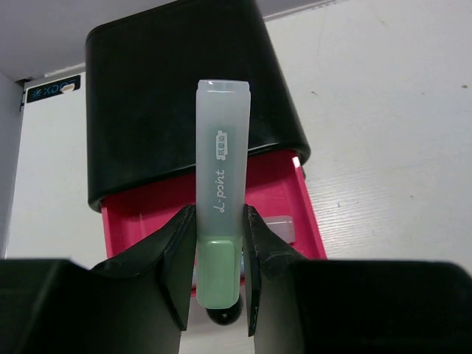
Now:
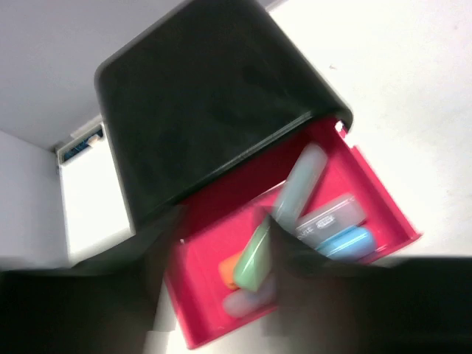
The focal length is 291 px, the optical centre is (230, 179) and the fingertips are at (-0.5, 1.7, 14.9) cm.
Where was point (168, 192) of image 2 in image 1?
[132, 174]
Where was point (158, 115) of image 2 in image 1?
[141, 98]
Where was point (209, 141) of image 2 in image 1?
[183, 139]
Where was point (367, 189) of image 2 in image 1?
[302, 217]
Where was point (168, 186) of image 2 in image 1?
[134, 169]
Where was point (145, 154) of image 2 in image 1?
[119, 132]
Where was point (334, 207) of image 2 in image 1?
[272, 223]
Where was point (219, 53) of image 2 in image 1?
[213, 59]
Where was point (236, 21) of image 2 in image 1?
[237, 34]
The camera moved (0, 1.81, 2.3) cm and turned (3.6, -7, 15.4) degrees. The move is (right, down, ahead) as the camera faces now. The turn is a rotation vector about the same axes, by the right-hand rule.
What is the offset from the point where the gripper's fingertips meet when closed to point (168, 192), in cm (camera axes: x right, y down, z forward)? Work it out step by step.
Same point in image 1: (132, 174)
Lens distortion: small
Corrected for the turn = (132, 174) rotated by (-3.6, 7, -15.4) degrees = (174, 213)
Shift in y = 213 - 192 = 21 px
Pixels from centre = 213 - 179 = 34 px
Depth = (focal length * move down - pixels from centre * move ahead) / shift = (291 * 1.81 - 34 * 2.3) / 21 = (526.71 - 78.2) / 21 = 448.51 / 21 = 21.4 cm
Right of the camera = (x - centre x) * depth / focal length = (168 - 230) * 21.4 / 291 = -4.6 cm
Down from the camera = (y - centre y) * depth / focal length = (192 - 179) * 21.4 / 291 = 1.0 cm
From the fingertips = (right, down, depth) - fingertips = (-4.6, 1.0, 21.4) - (-0.5, 1.7, 14.9) = (-4.1, -0.7, 6.5) cm
Between the fingers? no
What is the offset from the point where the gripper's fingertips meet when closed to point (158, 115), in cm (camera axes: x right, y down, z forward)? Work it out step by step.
Same point in image 1: (141, 98)
Lens distortion: small
Corrected for the turn = (141, 98) rotated by (-3.6, 7, -15.4) degrees = (164, 140)
Shift in y = 140 - 115 = 25 px
Pixels from centre = 140 - 179 = -39 px
Depth = (focal length * move down - pixels from centre * move ahead) / shift = (291 * 1.81 - (-39) * 2.3) / 25 = (526.71 - (-89.7)) / 25 = 616.41 / 25 = 24.7 cm
Right of the camera = (x - centre x) * depth / focal length = (158 - 230) * 24.7 / 291 = -6.1 cm
Down from the camera = (y - centre y) * depth / focal length = (115 - 179) * 24.7 / 291 = -5.4 cm
From the fingertips = (right, down, depth) - fingertips = (-6.1, -5.4, 24.7) - (-0.5, 1.7, 14.9) = (-5.6, -7.1, 9.8) cm
Between the fingers? no
